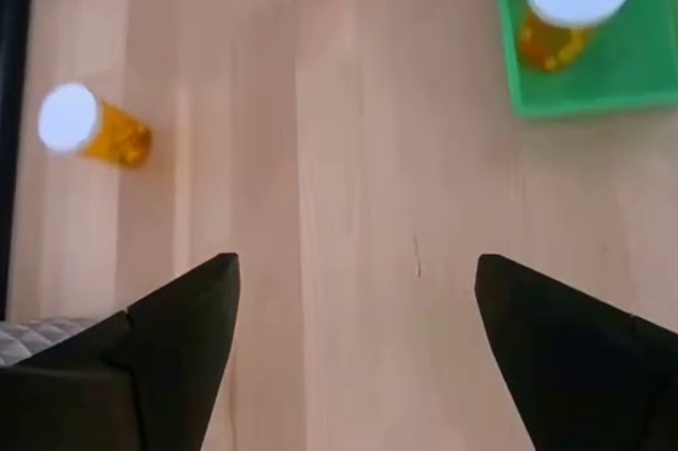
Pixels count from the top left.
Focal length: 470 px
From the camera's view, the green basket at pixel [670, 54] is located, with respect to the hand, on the right.
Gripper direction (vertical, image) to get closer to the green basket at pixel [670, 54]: up.
